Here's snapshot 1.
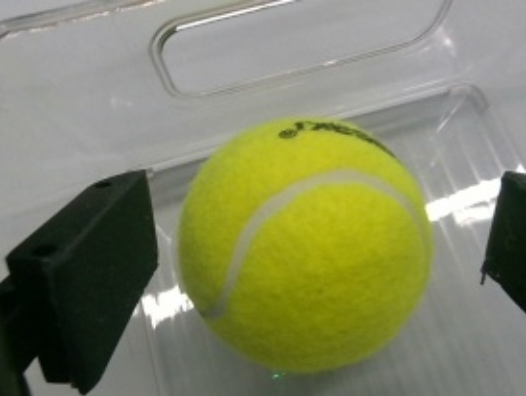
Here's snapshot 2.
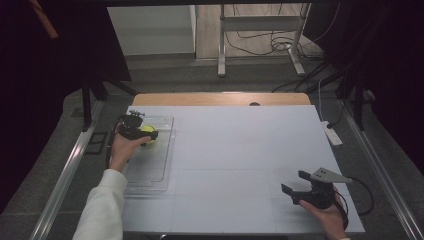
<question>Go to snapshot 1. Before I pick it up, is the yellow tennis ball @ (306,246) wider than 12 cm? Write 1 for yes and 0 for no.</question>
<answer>0</answer>
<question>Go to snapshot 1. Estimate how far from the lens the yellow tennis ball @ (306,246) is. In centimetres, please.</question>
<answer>8.3 cm</answer>
